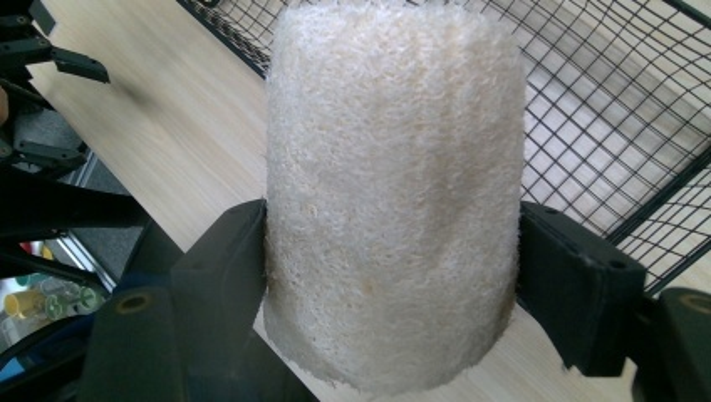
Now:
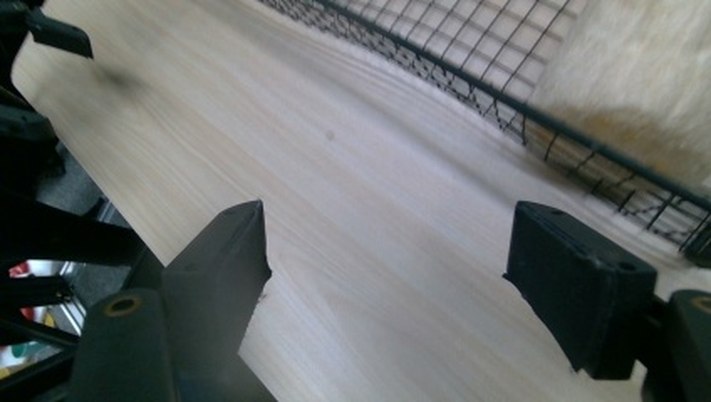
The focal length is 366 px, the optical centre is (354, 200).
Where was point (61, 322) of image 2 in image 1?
[59, 255]
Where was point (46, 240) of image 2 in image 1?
[68, 214]
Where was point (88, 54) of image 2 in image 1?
[105, 80]
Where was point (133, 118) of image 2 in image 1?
[151, 131]
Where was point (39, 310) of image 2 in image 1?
[36, 244]
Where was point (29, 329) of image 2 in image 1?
[30, 262]
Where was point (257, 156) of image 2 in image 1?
[263, 183]
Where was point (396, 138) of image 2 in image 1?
hidden
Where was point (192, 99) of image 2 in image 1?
[204, 124]
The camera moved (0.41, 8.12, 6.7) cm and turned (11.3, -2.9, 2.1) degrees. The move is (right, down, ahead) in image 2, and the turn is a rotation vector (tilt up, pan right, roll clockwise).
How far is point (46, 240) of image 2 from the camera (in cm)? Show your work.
In image 1: (68, 214)
Lens distortion: small
Corrected for the turn = (68, 214) rotated by (-11.3, 2.9, -2.1) degrees = (91, 296)
Shift in y = 296 - 240 = 56 px
Pixels from centre = 296 - 200 = 96 px
Depth = (focal length · move down - pixels from centre · move ahead) / shift = (366 · 8.12 - 96 · 6.7) / 56 = (2971.92 - 643.2) / 56 = 2328.72 / 56 = 41.6 cm
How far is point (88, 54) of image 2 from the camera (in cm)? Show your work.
In image 1: (105, 80)
Lens distortion: small
Corrected for the turn = (105, 80) rotated by (-11.3, 2.9, -2.1) degrees = (138, 167)
Shift in y = 167 - 54 = 113 px
Pixels from centre = 167 - 200 = -33 px
Depth = (focal length · move down - pixels from centre · move ahead) / shift = (366 · 8.12 - (-33) · 6.7) / 113 = (2971.92 - (-221.1)) / 113 = 3193.02 / 113 = 28.3 cm
